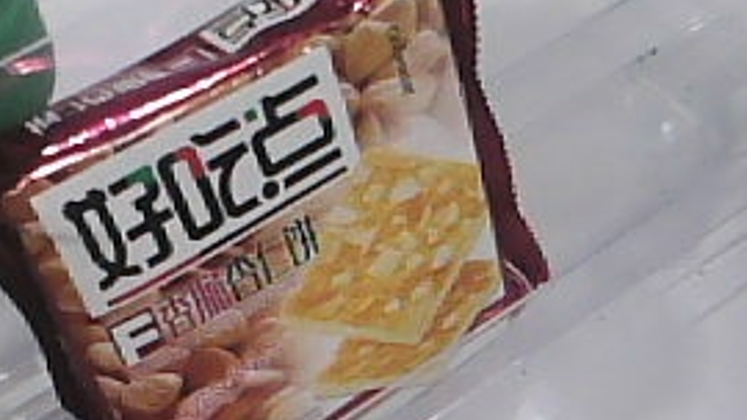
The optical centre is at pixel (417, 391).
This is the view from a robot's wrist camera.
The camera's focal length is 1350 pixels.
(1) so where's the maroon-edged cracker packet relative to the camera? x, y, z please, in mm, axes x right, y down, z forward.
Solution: -41, -39, 336
